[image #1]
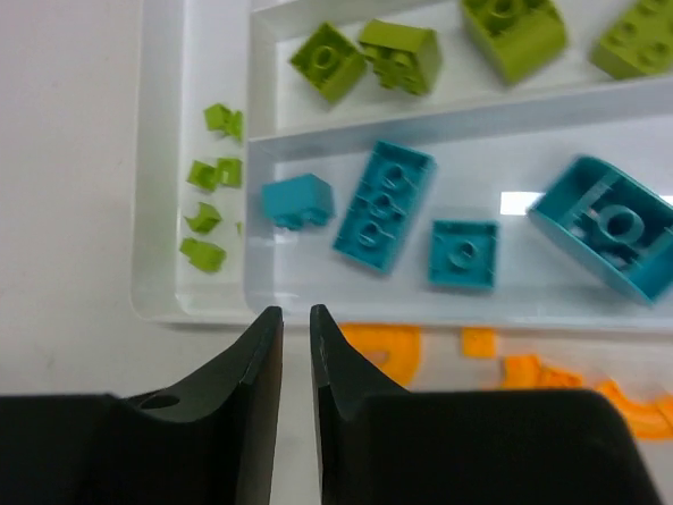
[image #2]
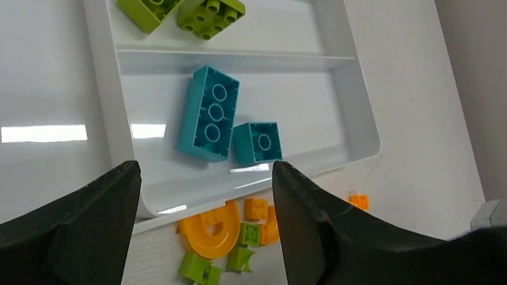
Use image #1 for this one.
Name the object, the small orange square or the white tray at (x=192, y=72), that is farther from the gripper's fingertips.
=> the white tray
